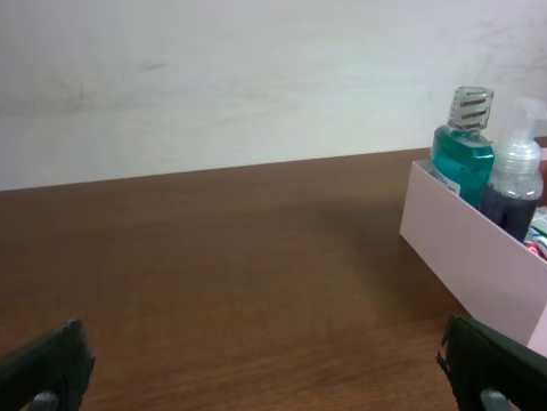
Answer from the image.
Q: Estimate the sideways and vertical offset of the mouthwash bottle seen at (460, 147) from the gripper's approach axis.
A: right 0.171 metres, then down 0.027 metres
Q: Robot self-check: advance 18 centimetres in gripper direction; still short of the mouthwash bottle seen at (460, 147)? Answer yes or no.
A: yes
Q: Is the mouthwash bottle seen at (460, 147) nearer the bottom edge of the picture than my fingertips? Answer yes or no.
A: no
